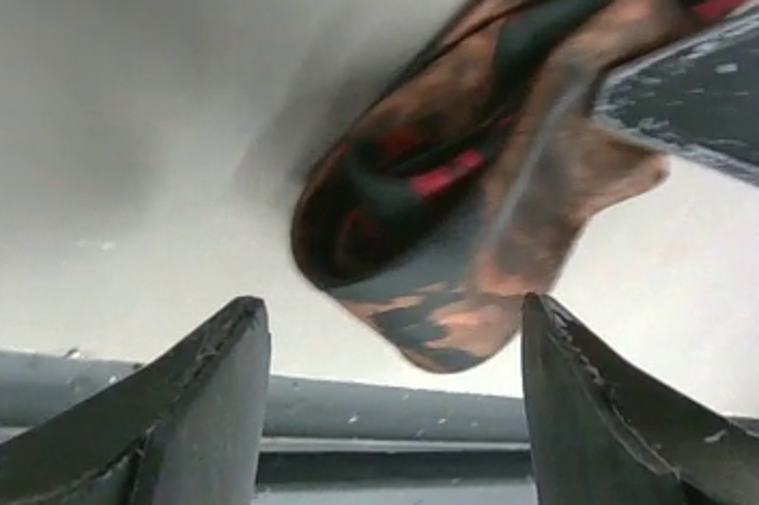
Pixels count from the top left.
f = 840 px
**fingertips to the fabric at (448, 207), forward component along the tool axis only, in metres?**
About 0.022 meters

**Can you see if the fabric at (448, 207) is left of the fingertips?**
No

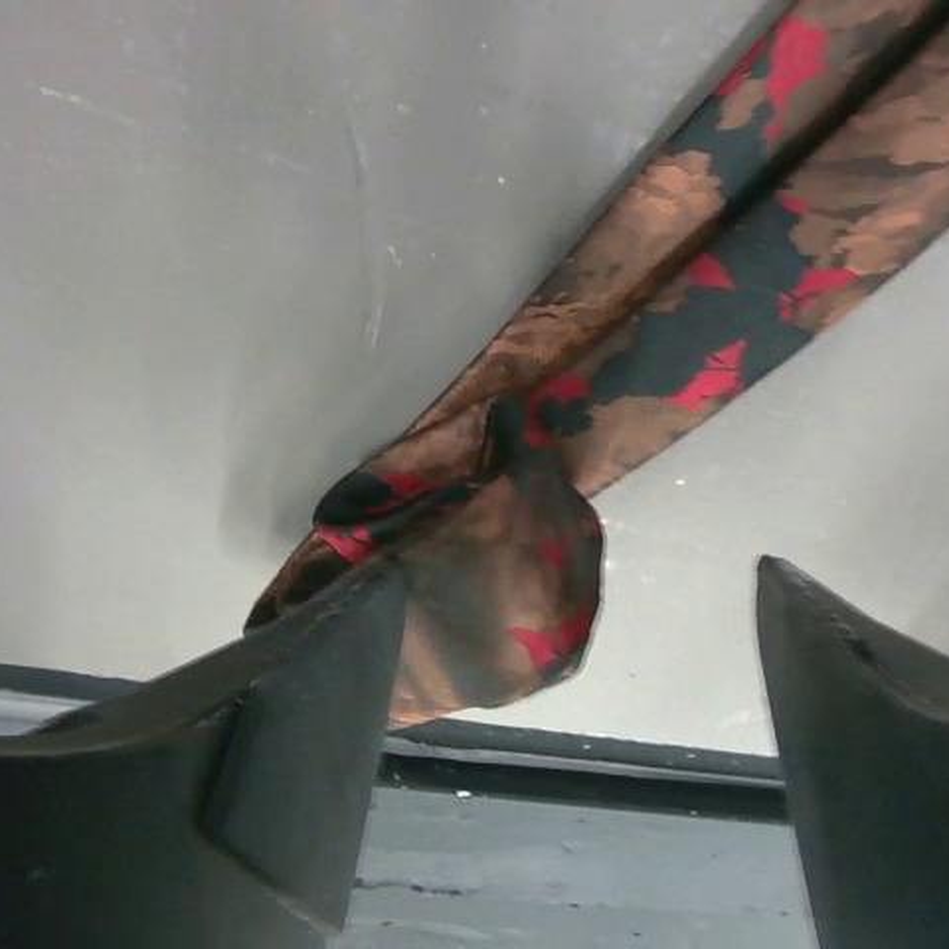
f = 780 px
**fingertips to the fabric at (874, 117), forward component along the tool axis only, in metres?**
About 0.060 meters

**Can you see if the fabric at (874, 117) is left of the fingertips?**
No

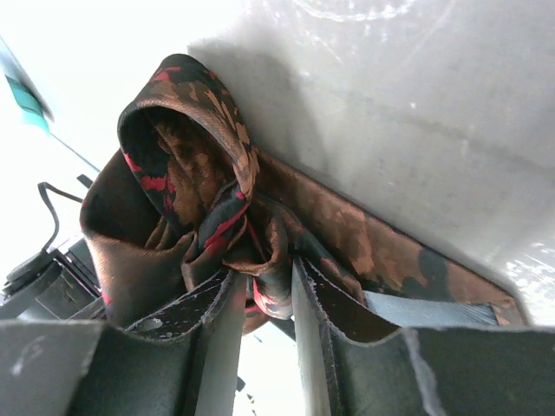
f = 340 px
**Can you see if the fabric at (189, 203) is left of the fingertips?**
Yes

